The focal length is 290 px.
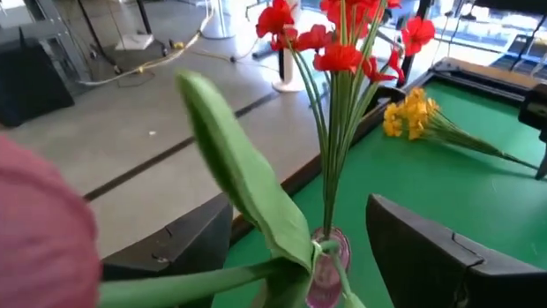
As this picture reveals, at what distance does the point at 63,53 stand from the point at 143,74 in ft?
2.126

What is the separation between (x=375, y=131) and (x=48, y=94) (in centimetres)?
267.5

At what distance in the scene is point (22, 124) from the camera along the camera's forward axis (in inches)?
87.54

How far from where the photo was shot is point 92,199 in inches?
63.72

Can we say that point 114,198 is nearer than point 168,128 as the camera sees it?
Yes

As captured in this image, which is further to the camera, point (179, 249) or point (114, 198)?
point (114, 198)

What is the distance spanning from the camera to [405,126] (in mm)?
526

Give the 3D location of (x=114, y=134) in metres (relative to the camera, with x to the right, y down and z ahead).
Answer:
(-1.169, -0.142, 2.090)

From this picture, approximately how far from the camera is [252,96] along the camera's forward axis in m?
2.451

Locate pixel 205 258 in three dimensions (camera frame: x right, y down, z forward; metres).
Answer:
(-0.018, 0.028, 0.075)

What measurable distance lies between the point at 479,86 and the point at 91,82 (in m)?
3.000

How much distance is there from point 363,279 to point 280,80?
240.3cm

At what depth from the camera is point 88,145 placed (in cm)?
200.7

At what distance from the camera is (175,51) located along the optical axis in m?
3.197

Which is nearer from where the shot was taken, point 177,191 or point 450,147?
point 450,147

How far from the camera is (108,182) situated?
1718 mm

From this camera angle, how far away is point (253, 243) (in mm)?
376

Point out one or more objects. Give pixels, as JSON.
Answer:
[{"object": "leafy green stem", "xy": [245, 193]}]
